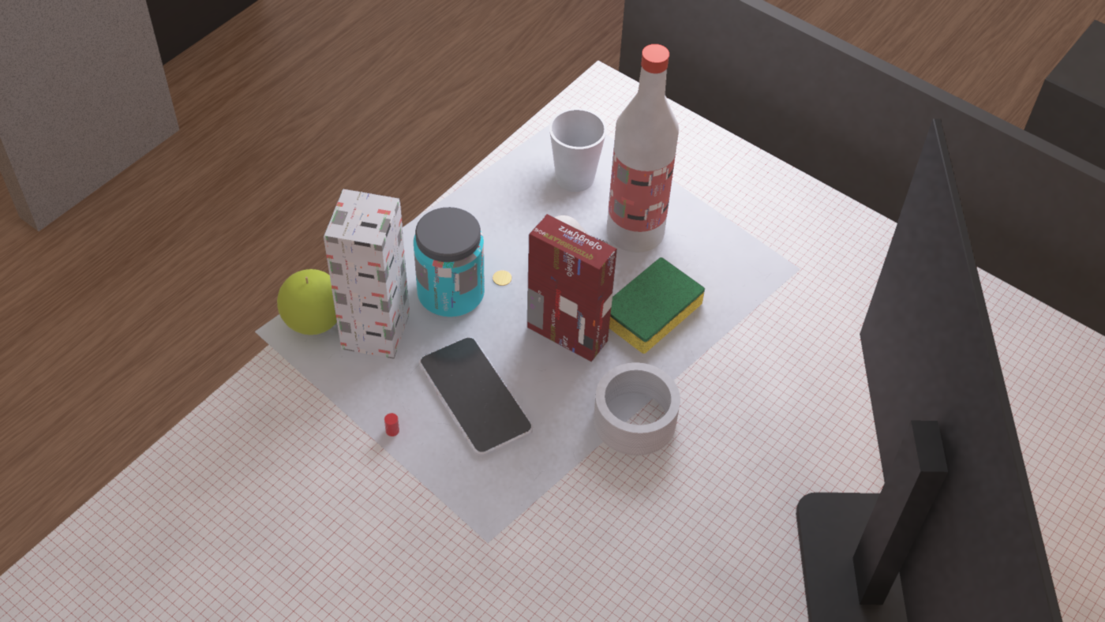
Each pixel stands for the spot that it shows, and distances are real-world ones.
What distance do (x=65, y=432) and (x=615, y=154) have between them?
146.5cm

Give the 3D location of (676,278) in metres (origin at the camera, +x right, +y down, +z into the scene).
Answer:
(0.153, -0.040, 1.688)

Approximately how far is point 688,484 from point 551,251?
0.305 metres

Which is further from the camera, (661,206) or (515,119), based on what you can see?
(515,119)

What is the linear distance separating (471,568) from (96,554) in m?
0.403

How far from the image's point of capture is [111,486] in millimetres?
1521

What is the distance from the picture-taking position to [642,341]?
1.636m

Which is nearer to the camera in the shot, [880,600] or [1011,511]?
[1011,511]

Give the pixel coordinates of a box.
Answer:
[368,272]

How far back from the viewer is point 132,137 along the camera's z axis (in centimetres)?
301.4

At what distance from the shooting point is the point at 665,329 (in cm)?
165.6

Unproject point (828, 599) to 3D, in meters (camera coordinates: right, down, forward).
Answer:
(0.292, 0.306, 1.450)

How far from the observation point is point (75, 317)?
9.163 feet

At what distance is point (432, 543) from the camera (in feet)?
4.884

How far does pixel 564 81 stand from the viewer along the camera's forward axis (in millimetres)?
3265

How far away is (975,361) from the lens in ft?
3.835

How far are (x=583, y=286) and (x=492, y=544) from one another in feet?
0.996
